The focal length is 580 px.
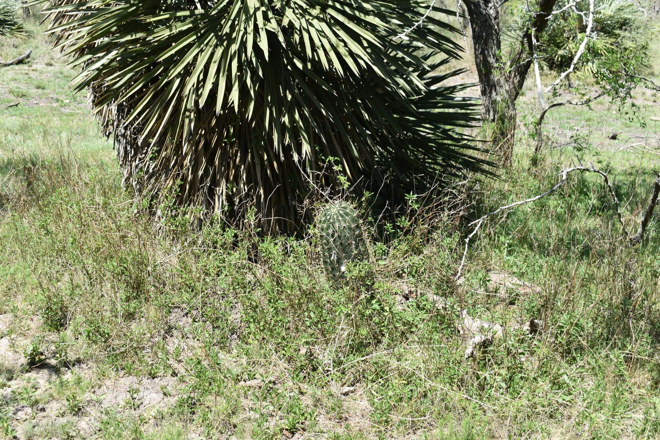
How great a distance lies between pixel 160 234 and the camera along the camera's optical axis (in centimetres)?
463

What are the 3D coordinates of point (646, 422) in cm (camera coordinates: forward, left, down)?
(277, -152, 97)

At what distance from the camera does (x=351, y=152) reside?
445 cm

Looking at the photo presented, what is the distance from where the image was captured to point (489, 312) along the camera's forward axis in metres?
3.71

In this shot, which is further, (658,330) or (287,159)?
(287,159)

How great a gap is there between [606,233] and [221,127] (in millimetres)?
2854

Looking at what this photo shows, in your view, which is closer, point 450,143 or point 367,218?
point 367,218

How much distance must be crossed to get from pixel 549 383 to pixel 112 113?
404cm

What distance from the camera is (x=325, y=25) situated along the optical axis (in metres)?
4.00

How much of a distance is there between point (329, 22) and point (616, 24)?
36.9ft

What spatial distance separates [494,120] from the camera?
690 cm

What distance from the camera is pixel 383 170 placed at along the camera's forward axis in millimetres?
5043

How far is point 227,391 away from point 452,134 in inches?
142

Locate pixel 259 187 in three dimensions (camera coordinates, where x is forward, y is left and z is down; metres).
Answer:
(4.32, 0.53, -0.24)

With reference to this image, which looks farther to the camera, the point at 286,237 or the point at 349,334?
the point at 286,237

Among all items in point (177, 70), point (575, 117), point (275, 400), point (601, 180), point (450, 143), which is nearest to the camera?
point (275, 400)

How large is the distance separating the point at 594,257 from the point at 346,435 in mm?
2279

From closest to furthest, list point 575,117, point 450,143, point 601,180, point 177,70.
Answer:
1. point 177,70
2. point 450,143
3. point 601,180
4. point 575,117

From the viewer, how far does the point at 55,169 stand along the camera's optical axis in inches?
224

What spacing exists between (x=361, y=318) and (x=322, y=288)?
390 mm

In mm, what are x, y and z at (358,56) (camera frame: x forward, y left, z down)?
(4250, -208, -1204)

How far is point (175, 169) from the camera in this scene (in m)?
4.61

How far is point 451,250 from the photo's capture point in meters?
4.29
